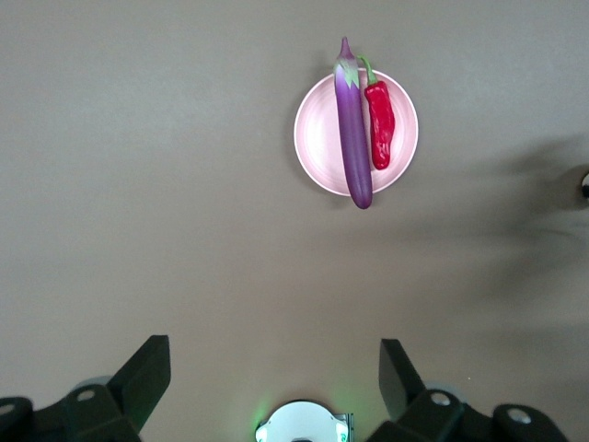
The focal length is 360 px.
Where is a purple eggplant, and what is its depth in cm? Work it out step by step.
Location: (348, 97)
Edge pixels: (339, 124), (363, 121)
Apparent span = sqrt((363 - 339)^2 + (124 - 121)^2) = 24 px
True span: about 3.5 cm
Depth = focal length * true span / apparent span = 360 * 3.5 / 24 = 52.5 cm
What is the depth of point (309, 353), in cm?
68.8
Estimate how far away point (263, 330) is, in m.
0.675
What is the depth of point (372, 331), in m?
0.680
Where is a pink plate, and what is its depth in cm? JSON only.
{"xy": [317, 145], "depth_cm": 58.6}
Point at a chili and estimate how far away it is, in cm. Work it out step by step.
Location: (377, 96)
Edge pixels: (374, 75), (387, 166)
Apparent span = sqrt((387 - 374)^2 + (166 - 75)^2) = 92 px
True span: about 13.9 cm
Depth = focal length * true span / apparent span = 360 * 13.9 / 92 = 54.4 cm
